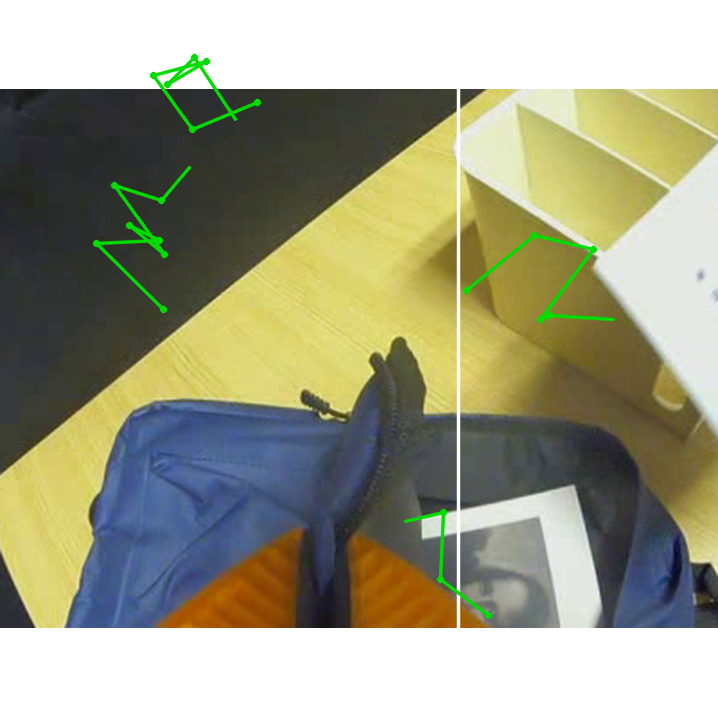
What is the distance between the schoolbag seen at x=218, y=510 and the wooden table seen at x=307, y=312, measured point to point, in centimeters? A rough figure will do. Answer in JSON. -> {"answer_cm": 25}
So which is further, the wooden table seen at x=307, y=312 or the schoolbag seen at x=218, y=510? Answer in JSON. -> {"answer": "wooden table"}
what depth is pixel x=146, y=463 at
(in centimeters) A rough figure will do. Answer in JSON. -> {"answer_cm": 37}
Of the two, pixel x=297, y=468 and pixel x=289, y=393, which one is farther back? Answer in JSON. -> {"answer": "pixel x=289, y=393"}
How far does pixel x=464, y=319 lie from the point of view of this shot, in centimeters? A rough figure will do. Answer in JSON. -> {"answer_cm": 49}
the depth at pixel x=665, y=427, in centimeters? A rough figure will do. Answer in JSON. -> {"answer_cm": 39}
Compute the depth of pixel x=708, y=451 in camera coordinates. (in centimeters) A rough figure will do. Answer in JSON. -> {"answer_cm": 37}
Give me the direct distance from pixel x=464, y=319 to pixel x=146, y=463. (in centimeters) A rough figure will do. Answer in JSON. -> {"answer_cm": 29}
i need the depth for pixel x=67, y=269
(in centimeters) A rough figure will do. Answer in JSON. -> {"answer_cm": 42}
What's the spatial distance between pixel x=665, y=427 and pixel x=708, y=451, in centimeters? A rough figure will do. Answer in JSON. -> {"answer_cm": 4}
